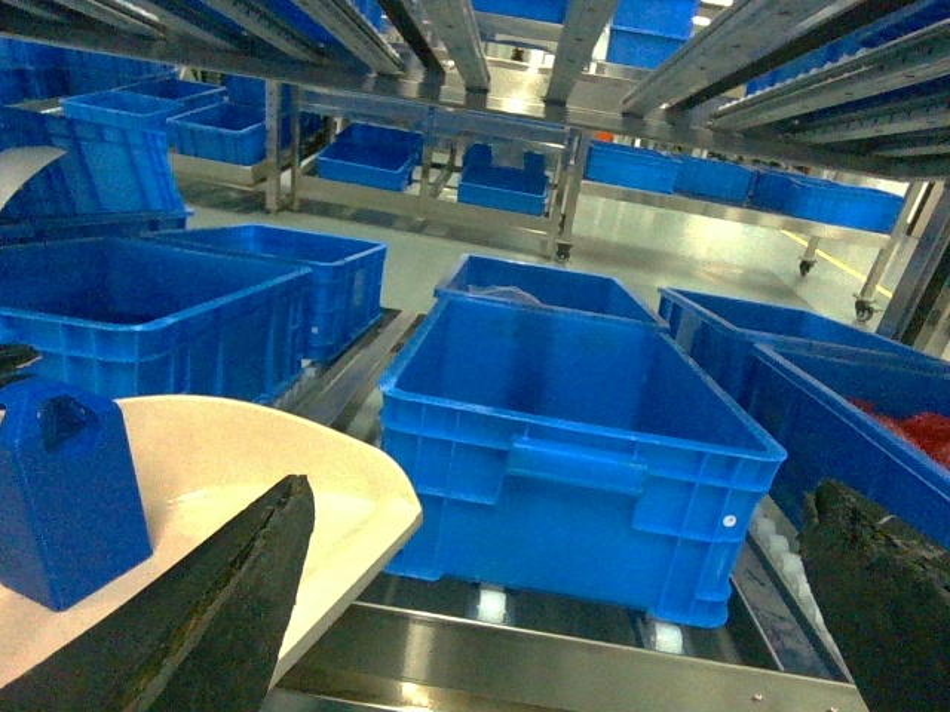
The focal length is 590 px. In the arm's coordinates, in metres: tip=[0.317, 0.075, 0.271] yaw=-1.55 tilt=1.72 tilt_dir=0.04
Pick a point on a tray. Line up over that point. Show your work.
Tray: pixel (251, 475)
Spot straight below the gripper: below the image
Gap right in the image ≈ -0.127 m
Gap up in the image ≈ 0.206 m
Image right, in the arm's axes = (cos(yaw), sin(yaw)) = (cos(-1.55), sin(-1.55)) = (0.021, -1.000)
Image up, in the arm's axes = (-sin(yaw), cos(yaw)) = (1.000, 0.021)
Move = gap right · image right + gap up · image up = -0.127 · (0.021, -1.000) + 0.206 · (1.000, 0.021) = (0.203, 0.131) m
New position = tip + move = (0.317, 0.075) + (0.203, 0.131) = (0.520, 0.206) m
Distance to move = √(0.203² + 0.131²) = 0.242 m
Lined up before moving (within 0.02 m)? 0.242 ≥ 0.02, so no
